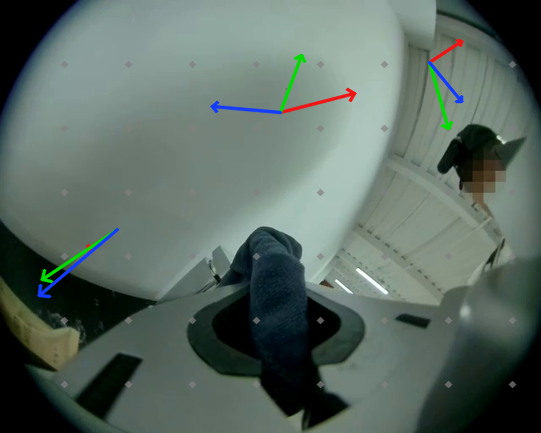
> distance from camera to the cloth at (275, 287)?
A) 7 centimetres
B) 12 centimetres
A
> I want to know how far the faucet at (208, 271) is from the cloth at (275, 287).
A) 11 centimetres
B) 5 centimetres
A
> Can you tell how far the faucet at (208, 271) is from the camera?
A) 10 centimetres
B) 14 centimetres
B
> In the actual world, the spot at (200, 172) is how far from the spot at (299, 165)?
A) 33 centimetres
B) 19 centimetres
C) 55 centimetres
B
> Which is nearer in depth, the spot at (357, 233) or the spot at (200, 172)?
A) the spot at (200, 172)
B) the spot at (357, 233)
A
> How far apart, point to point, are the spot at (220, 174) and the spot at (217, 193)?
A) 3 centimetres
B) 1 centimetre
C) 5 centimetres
A
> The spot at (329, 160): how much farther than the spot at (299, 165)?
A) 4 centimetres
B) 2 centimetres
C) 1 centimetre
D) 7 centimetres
D
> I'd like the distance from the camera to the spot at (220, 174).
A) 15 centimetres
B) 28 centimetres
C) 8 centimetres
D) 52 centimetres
A
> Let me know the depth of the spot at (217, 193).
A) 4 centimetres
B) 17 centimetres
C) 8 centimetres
B
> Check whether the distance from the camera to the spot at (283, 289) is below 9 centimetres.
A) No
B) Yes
B
